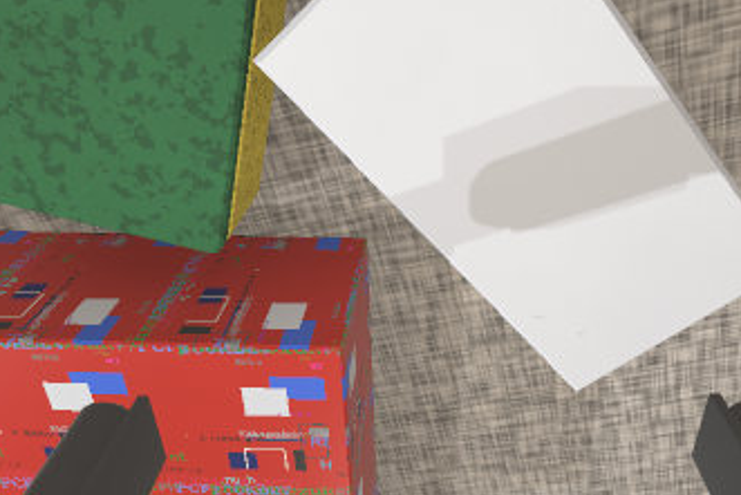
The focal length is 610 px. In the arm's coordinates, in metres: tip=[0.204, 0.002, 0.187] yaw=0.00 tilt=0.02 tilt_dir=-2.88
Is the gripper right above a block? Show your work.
Block: at (522, 124)
Where the gripper would land: (434, 168)
Error right in the image ~ 0.016 m
Error up in the image ~ 0.038 m
Image right, in the arm's axes = (cos(yaw), sin(yaw)) = (cos(0.00), sin(0.00)) = (1.000, 0.000)
Image up, in the arm's axes = (-sin(yaw), cos(yaw)) = (0.000, 1.000)
Move = error right * image right + error up * image up = 0.016 * (1.000, 0.000) + 0.038 * (0.000, 1.000) = (0.016, 0.038) m
Target = tip + move = (0.204, 0.002) + (0.016, 0.038) = (0.220, 0.040) m
Length of the move = sqrt(0.016**2 + 0.038**2) = 0.041 m
Lined up (within 0.02 m)? 0.041 >= 0.02, so no
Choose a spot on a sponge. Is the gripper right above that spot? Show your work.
Sponge: at (122, 30)
Where the gripper would land: (434, 168)
Error right in the image ~ -0.070 m
Error up in the image ~ 0.049 m
Image right, in the arm's axes = (cos(yaw), sin(yaw)) = (cos(0.00), sin(0.00)) = (1.000, 0.000)
Image up, in the arm's axes = (-sin(yaw), cos(yaw)) = (0.000, 1.000)
Move = error right * image right + error up * image up = -0.070 * (1.000, 0.000) + 0.049 * (0.000, 1.000) = (-0.070, 0.049) m
Target = tip + move = (0.204, 0.002) + (-0.070, 0.049) = (0.134, 0.051) m
Length of the move = sqrt((-0.070)**2 + 0.049**2) = 0.085 m
Lined up (within 0.02 m)? 0.085 >= 0.02, so no
